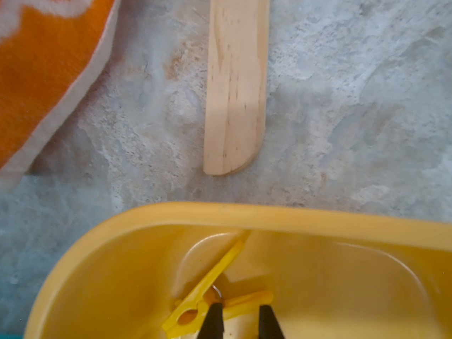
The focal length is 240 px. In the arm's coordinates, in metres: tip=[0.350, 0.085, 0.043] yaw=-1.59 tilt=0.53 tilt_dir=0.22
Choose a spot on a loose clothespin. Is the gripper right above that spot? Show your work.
Loose clothespin: at (204, 291)
Spot straight below the gripper: (257, 292)
Error right in the picture ≈ -0.026 m
Error up in the picture ≈ 0.002 m
Picture right, in the arm's axes = (cos(yaw), sin(yaw)) = (cos(-1.59), sin(-1.59)) = (-0.019, -1.000)
Picture up, in the arm's axes = (-sin(yaw), cos(yaw)) = (1.000, -0.019)
Move = error right · picture right + error up · picture up = -0.026 · (-0.019, -1.000) + 0.002 · (1.000, -0.019) = (0.002, 0.026) m
New position = tip + move = (0.350, 0.085) + (0.002, 0.026) = (0.352, 0.111) m
Length of the move = √(0.002² + 0.026²) = 0.026 m
Lined up (within 0.02 m)? 0.026 ≥ 0.02, so no
